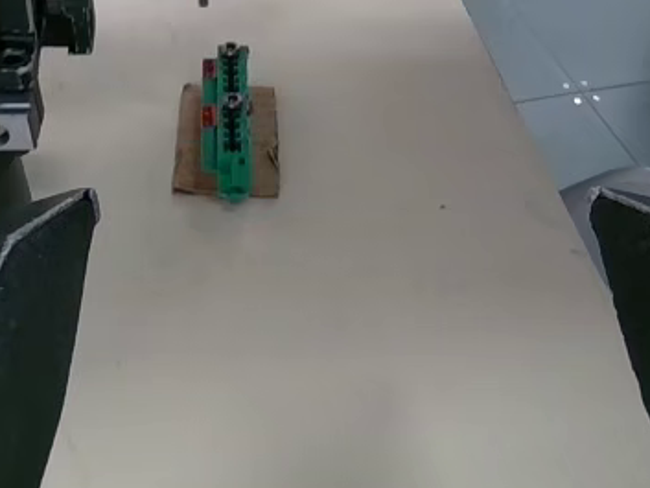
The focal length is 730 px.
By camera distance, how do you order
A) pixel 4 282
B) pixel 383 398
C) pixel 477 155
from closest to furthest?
pixel 4 282, pixel 383 398, pixel 477 155

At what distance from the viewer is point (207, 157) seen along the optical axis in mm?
189

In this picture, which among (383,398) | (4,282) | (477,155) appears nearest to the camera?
(4,282)

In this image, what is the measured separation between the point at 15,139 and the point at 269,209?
0.080 metres

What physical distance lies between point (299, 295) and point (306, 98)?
0.221ft

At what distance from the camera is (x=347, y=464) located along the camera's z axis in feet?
0.510

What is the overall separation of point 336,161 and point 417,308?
1.93 inches

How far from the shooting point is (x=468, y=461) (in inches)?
6.27

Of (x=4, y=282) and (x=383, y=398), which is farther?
(x=383, y=398)

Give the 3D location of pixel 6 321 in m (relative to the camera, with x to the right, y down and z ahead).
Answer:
(-0.031, 0.008, 0.071)

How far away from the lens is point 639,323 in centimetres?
9.0

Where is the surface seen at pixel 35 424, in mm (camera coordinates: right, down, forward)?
(-31, 19, 79)

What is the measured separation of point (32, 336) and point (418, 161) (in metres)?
0.145

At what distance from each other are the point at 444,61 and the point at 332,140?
53mm

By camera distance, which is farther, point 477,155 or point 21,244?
point 477,155

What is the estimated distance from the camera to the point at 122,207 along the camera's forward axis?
185 mm

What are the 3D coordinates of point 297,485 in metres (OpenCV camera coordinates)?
(-0.006, 0.048, 0.152)

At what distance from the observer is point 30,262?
0.077 m

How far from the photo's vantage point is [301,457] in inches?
6.10

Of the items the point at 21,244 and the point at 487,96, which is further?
the point at 487,96

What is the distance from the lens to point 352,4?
0.244 m

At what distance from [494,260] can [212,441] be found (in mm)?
84

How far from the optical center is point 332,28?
0.235m
